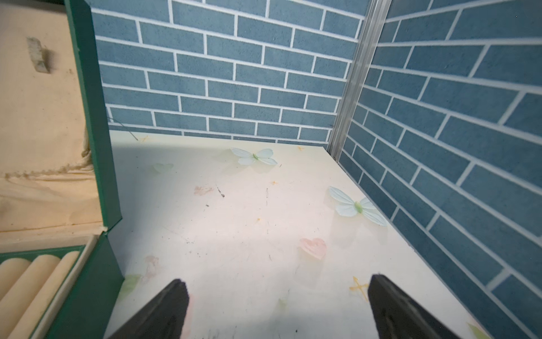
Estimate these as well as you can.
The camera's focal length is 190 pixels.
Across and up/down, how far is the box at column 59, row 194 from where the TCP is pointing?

left: 17.2cm, up: 0.8cm

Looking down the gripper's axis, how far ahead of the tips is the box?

roughly 6.5cm

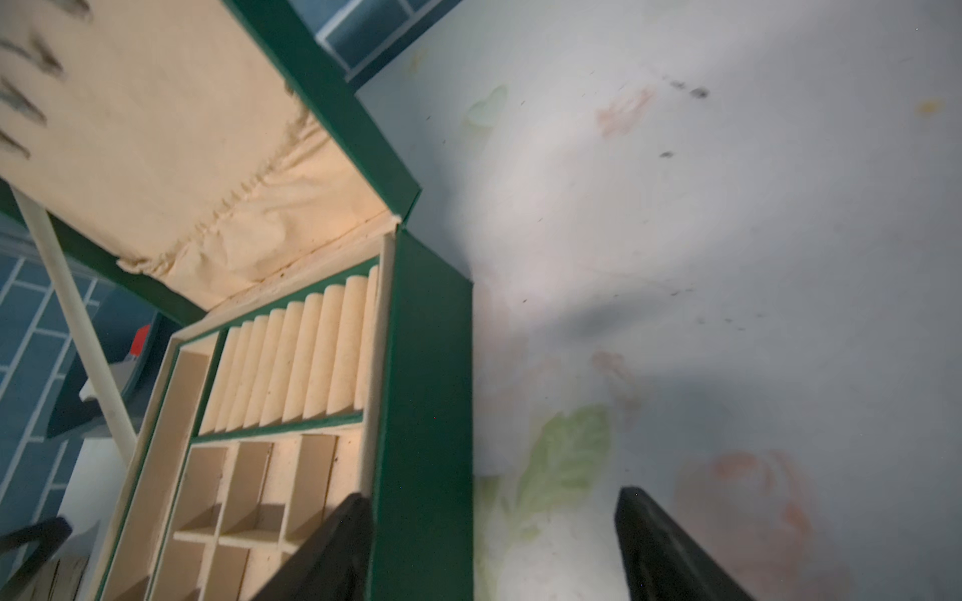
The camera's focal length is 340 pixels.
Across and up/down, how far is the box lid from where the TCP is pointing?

left: 14.6cm, up: 8.7cm

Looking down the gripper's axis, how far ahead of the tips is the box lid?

roughly 11.9cm

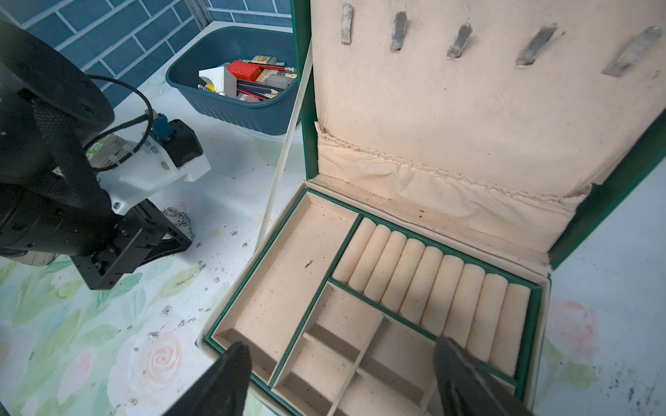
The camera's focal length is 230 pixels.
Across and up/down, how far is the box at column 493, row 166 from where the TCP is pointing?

right: 12.3cm, up: 3.8cm

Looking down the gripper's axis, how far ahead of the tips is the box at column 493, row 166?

roughly 11.9cm

